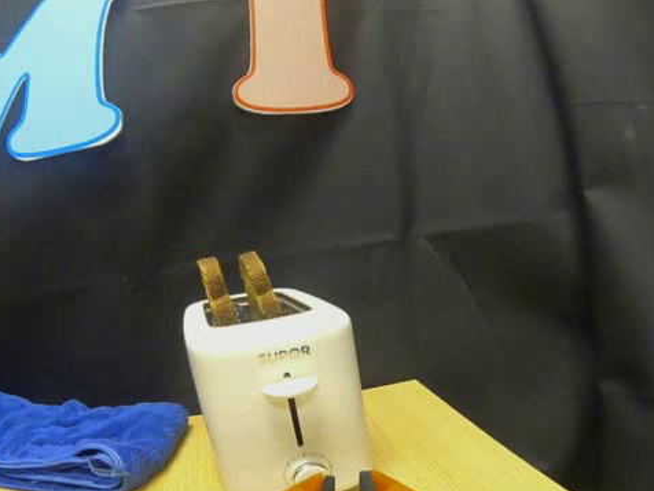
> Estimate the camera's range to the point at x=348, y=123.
Around 21.7 in.
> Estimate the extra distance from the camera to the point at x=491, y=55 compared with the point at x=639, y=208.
Around 5.6 in.
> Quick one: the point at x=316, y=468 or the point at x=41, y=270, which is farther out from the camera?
The point at x=41, y=270.
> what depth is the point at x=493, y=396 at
Around 20.7 in.
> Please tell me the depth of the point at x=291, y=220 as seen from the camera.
Around 20.8 in.
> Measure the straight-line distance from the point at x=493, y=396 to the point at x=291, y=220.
Around 14.7 in.
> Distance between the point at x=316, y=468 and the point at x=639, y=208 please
Around 17.0 in.
